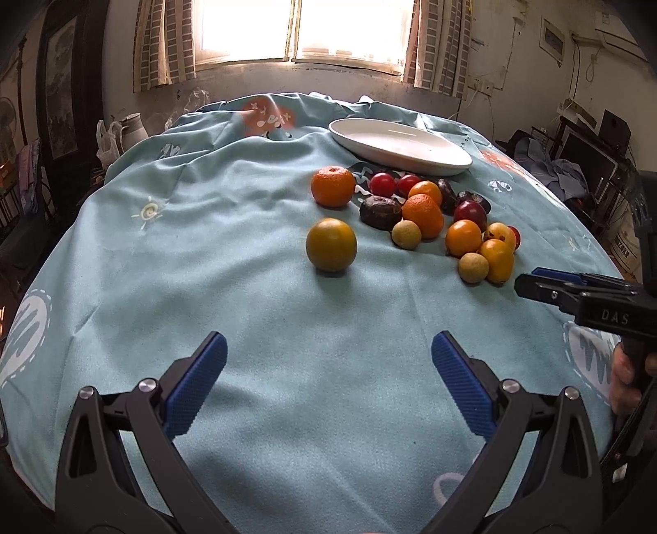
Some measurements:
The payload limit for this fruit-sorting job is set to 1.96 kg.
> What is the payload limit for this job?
The payload limit is 1.96 kg.
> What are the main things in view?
There is a table with a cloth, a plate, a group of fruit, gripper jaws, curtains, a window and some furniture.
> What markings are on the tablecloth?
Printed drawings, including a small sun
> please estimate depth for the white oval plate at pixel 400,146
~43.1 cm
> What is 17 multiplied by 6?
It's 102
> what's the real distance the point at pixel 330,244 to the spot at pixel 298,325
~6.0 cm
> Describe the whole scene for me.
Assorted fruit and an empty pale plate sit on a cloth-covered table in a room with a bright window. Two dark gripper fingers reach in from the bottom, and another gripper is held by a hand on the right. Furniture and other household items are visible in the background.
> How far do you reckon the white oval plate at pixel 400,146 is from the spot at pixel 245,309?
~41.5 cm
